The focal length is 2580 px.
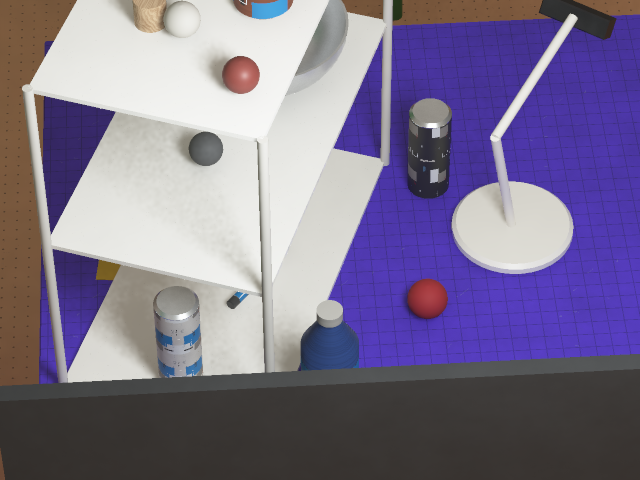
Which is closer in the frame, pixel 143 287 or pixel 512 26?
pixel 143 287

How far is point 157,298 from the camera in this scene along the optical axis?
297.2 centimetres

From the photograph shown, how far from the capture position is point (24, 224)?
416.8 cm

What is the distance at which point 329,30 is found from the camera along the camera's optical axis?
307.8 cm

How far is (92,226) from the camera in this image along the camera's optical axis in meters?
2.904

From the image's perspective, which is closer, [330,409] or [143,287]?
[330,409]

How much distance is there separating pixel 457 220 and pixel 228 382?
70.3 cm

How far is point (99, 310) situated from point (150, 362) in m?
0.106

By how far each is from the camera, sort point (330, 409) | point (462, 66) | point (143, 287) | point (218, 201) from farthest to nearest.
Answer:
point (462, 66) > point (143, 287) > point (218, 201) > point (330, 409)

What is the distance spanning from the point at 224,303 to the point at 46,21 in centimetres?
147.7

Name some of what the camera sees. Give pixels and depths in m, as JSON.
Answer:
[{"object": "ball", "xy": [182, 19], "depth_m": 2.733}]

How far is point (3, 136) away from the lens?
4307mm

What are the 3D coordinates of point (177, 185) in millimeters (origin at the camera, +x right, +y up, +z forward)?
(-163, 62, 2947)

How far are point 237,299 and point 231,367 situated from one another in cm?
9.9

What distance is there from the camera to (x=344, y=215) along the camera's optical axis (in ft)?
10.647

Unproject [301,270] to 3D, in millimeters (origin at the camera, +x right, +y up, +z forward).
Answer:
(-23, -38, 3182)

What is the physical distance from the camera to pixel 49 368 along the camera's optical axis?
10.119ft

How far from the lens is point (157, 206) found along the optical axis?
292.5 cm
